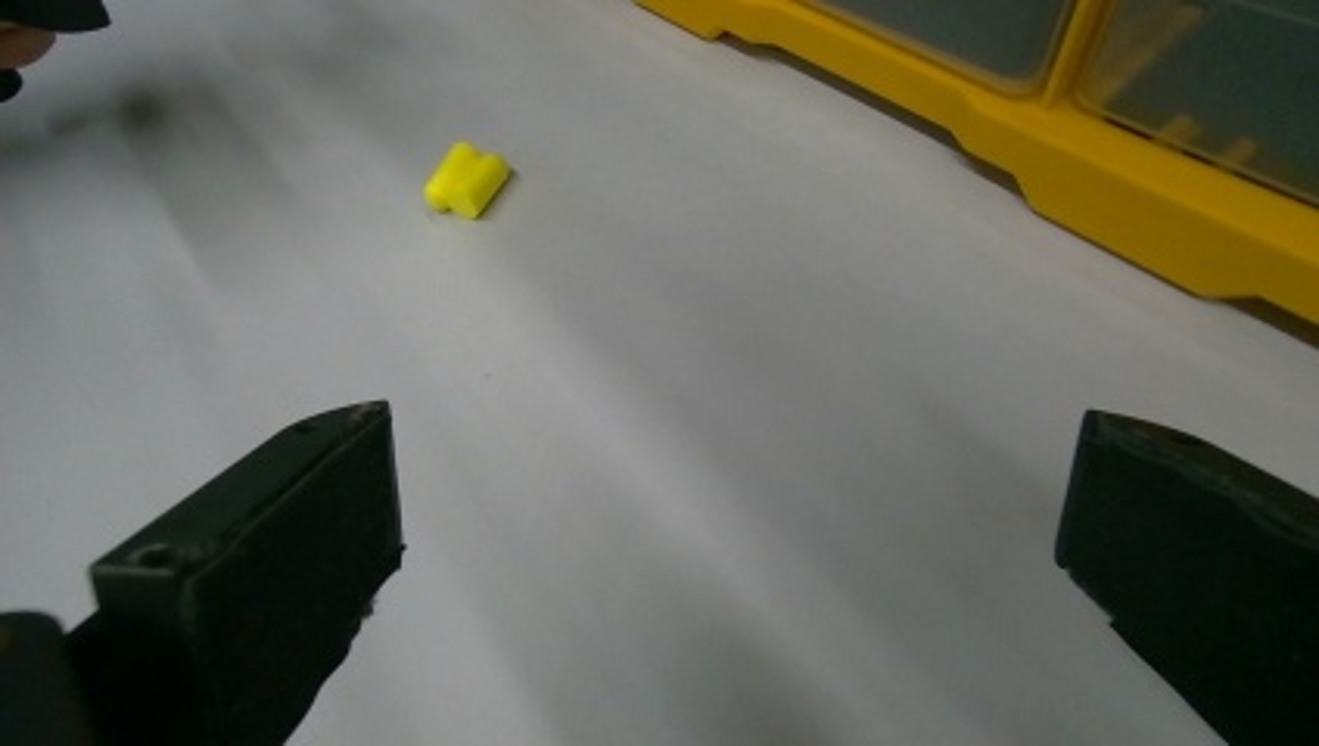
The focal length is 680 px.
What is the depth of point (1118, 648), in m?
0.130
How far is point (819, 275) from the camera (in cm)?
19.2
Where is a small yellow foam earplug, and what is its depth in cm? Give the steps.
Position in the image: (465, 184)
Edge pixels: (445, 209), (488, 152)
Size in pixels = sqrt((488 - 445)^2 + (209 - 152)^2) = 71 px
Real size: about 2.5 cm
Distance = focal length * real size / size in pixels = 680 * 2.5 / 71 = 23.9 cm
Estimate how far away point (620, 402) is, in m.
0.180
